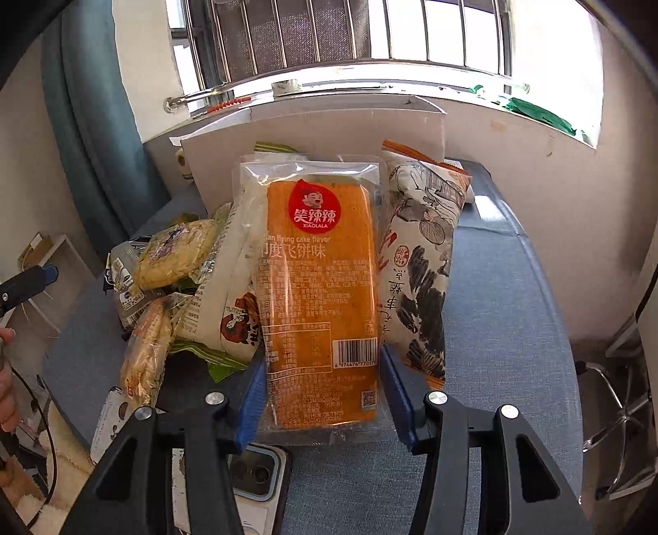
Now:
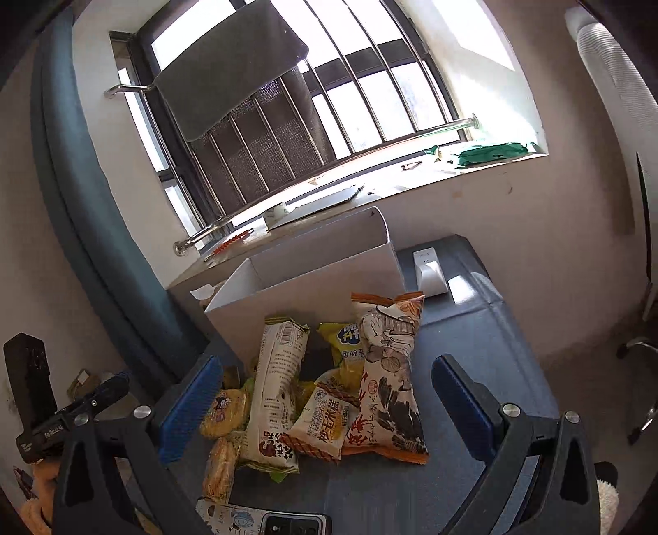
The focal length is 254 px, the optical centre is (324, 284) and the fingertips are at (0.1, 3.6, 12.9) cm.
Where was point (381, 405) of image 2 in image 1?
[408, 287]
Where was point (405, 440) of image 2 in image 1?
[426, 352]
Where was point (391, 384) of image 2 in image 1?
[428, 260]
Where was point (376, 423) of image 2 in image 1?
[394, 314]
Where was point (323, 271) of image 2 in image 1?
[347, 113]
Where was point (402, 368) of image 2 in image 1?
[447, 243]
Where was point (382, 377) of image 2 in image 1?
[417, 246]
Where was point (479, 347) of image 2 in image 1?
[506, 271]
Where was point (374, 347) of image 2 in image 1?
[413, 202]
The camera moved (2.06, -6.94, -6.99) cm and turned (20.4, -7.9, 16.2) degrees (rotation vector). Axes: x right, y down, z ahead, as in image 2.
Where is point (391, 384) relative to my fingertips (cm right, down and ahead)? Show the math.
Match in image 1: (428, 260)
Lens distortion: small
Corrected for the turn = (428, 260) rotated by (-20.4, 7.9, -16.2) degrees = (474, 316)
Disparity in x = 474 - 391 = 83 px
Pixels from centre = 474 - 324 = 150 px
Depth = (focal length · move right - pixels from centre · move ahead) / disparity = (254 · 2.06 - 150 · (-6.99)) / 83 = (523.24 - (-1048.5)) / 83 = 1571.74 / 83 = 18.9 cm
Right of the camera ≈ 5.4 cm
Down from the camera ≈ 8.1 cm
Offset = (right, down, depth) - fingertips = (5.4, 8.1, 18.9) - (0.1, 3.6, 12.9) = (5.3, 4.5, 6.0) cm
If I closed now, would that point be between the fingertips? no
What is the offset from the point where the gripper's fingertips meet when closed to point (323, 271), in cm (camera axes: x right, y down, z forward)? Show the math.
Match in image 1: (347, 113)
Lens distortion: too large to triangulate
Depth ≈ 29.9 cm
Right of the camera = (x - centre x) · depth / focal length = (323 - 324) · 29.9 / 254 = -0.1 cm
Down from the camera = (y - centre y) · depth / focal length = (271 - 284) · 29.9 / 254 = -1.5 cm
Offset = (right, down, depth) - fingertips = (-0.1, -1.5, 29.9) - (0.1, 3.6, 12.9) = (-0.2, -5.1, 17.0) cm
If I closed now, would that point be between the fingertips? no
